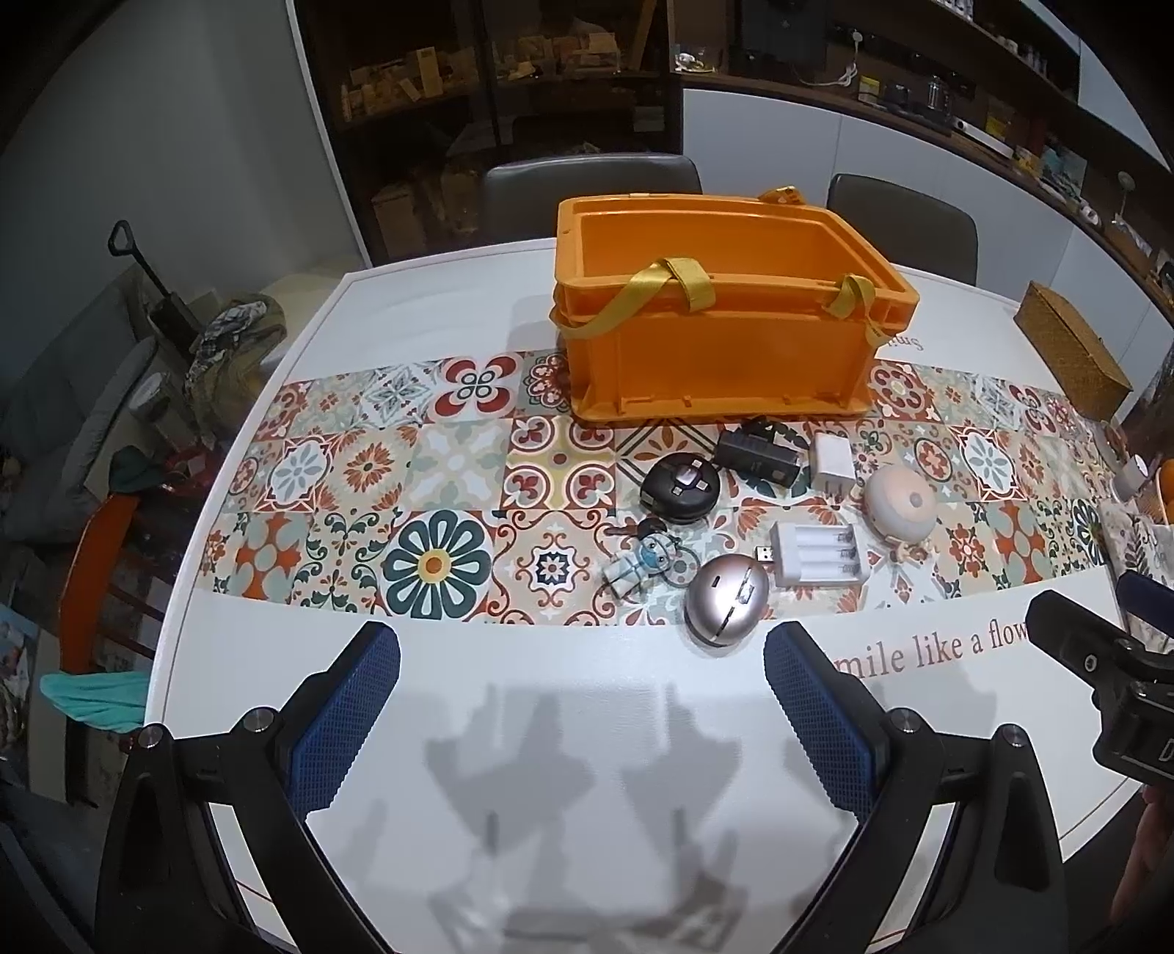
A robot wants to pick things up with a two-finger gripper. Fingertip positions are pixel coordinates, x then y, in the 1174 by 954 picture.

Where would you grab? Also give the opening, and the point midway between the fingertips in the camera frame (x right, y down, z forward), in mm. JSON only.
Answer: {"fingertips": [[621, 542], [657, 594]], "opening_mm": 49, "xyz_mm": [40, 48, 314]}

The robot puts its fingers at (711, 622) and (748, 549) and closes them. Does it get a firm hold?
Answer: No

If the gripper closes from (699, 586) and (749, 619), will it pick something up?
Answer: No

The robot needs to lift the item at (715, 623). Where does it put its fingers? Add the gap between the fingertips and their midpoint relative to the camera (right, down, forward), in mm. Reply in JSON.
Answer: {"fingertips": [[679, 576], [769, 629]], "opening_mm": 74, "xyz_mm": [97, 71, 293]}

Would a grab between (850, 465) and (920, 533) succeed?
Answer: No

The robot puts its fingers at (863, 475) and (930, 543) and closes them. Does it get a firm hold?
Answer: Yes

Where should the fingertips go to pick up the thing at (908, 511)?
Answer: [[859, 476], [930, 547]]

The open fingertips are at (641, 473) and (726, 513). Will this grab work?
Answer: Yes

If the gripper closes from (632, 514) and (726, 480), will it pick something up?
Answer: Yes

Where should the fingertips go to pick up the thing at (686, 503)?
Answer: [[631, 483], [730, 503]]

